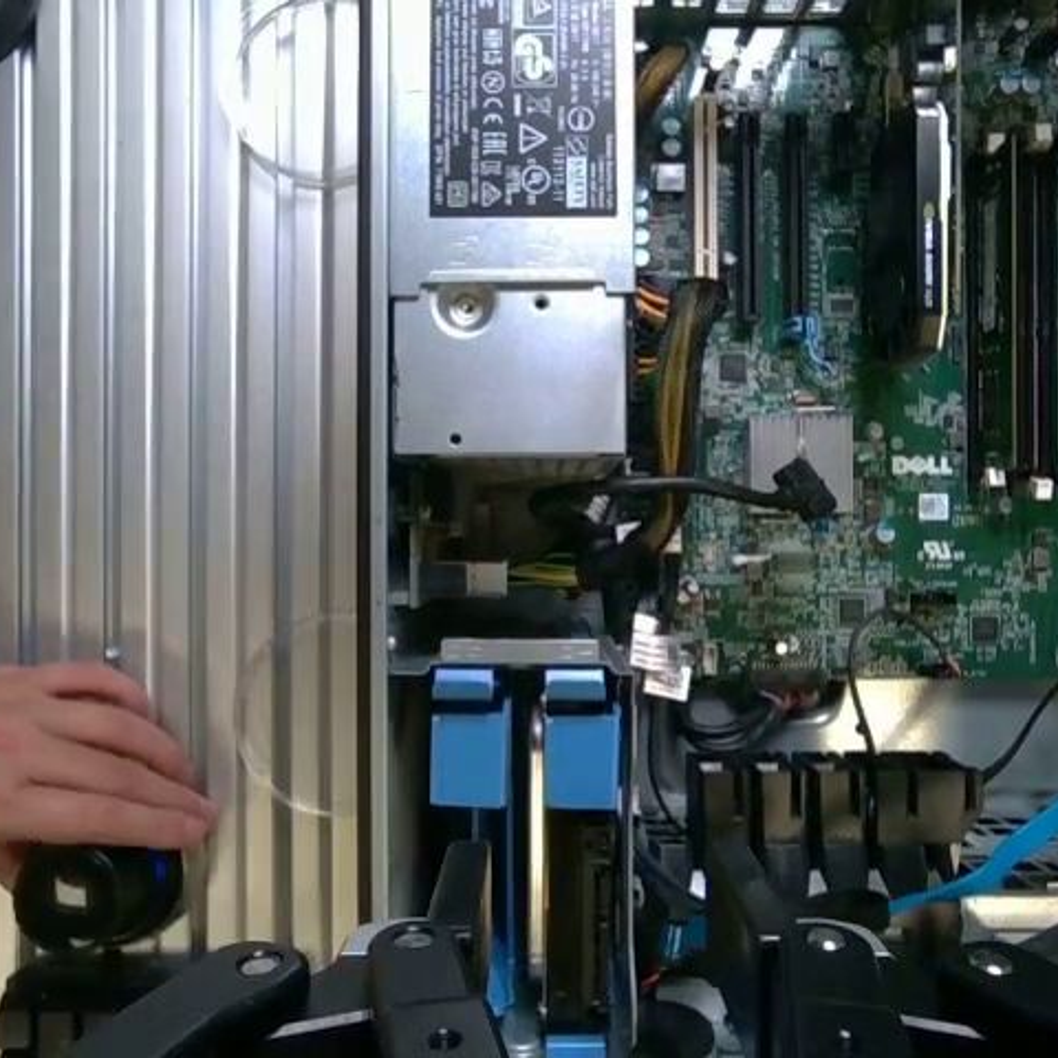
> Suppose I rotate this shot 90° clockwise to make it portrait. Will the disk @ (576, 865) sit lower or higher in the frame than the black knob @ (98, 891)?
lower
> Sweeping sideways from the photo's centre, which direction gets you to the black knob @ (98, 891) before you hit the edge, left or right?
left
